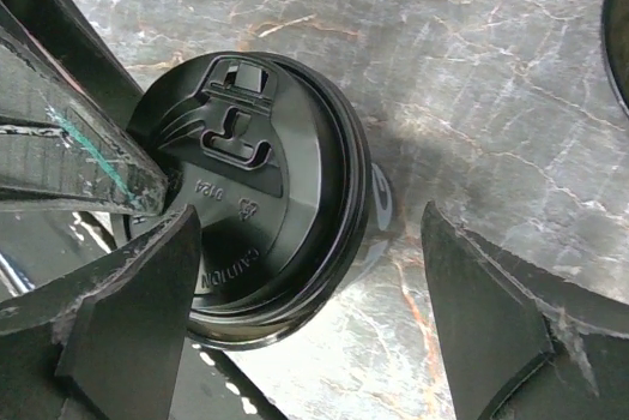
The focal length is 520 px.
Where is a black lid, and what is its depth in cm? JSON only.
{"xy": [246, 125], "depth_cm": 15.7}
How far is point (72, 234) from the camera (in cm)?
32.6
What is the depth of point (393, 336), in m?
0.23
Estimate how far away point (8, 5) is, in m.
0.17
